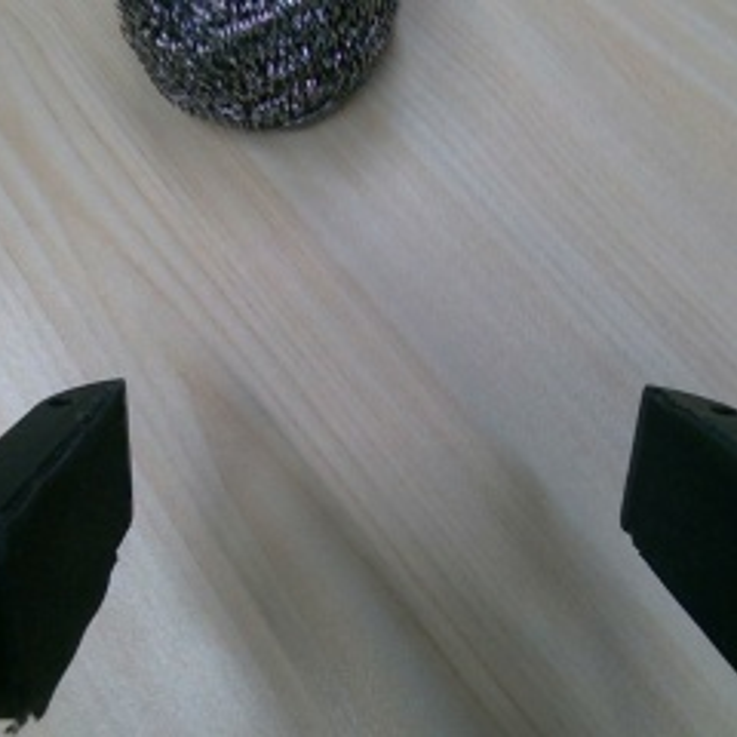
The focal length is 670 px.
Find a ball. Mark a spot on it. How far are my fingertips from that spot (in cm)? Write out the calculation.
Where the fingertips would meet: at (364, 407), depth ≈ 11.2 cm
Ball: at (259, 47), depth ≈ 11.9 cm
Ahead = object depth − fingertip depth = 11.9 − 11.2 = 0.7 cm
Right of the fingertips ≈ -1.8 cm
Down from the fingertips ≈ -6.4 cm
Total distance = √(ahead² + right² + down²) = √(0.7² + (-1.8)² + (-6.4)²) = 6.7 cm
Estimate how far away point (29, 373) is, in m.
0.14
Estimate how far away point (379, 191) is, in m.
0.14
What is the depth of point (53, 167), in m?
0.15
